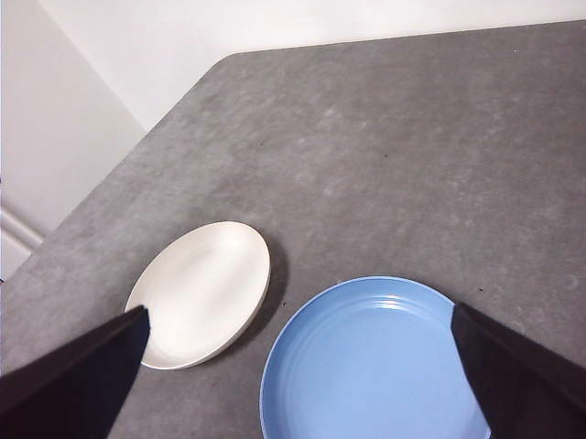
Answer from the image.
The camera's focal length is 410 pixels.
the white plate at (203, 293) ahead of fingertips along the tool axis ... 339 mm
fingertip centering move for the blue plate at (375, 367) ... Right: 67 mm / down: 187 mm
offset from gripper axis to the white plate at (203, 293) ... Left: 120 mm / down: 199 mm
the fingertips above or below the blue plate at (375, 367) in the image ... Above
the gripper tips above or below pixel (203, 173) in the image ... Below
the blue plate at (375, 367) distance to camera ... 371 mm
